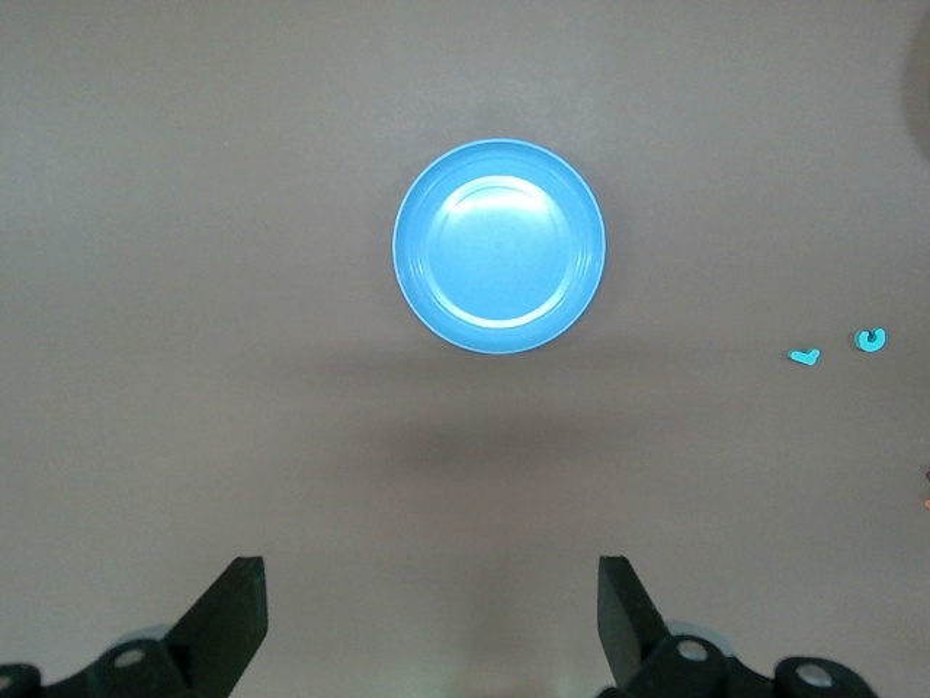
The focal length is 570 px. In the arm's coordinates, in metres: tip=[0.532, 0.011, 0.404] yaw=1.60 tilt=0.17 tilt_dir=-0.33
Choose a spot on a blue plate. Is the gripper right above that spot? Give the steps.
Blue plate: at (499, 229)
Where the gripper would land: (483, 317)
Gap right in the image ~ 0.015 m
Gap up in the image ~ 0.085 m
Image right, in the arm's axes = (cos(yaw), sin(yaw)) = (cos(1.60), sin(1.60)) = (-0.029, 1.000)
Image up, in the arm's axes = (-sin(yaw), cos(yaw)) = (-1.000, -0.029)
Move = gap right * image right + gap up * image up = 0.015 * (-0.029, 1.000) + 0.085 * (-1.000, -0.029) = (-0.085, 0.013) m
Target = tip + move = (0.532, 0.011) + (-0.085, 0.013) = (0.447, 0.024) m
Distance to move = sqrt((-0.085)**2 + 0.013**2) = 0.086 m
Lined up (within 0.02 m)? 0.086 >= 0.02, so no
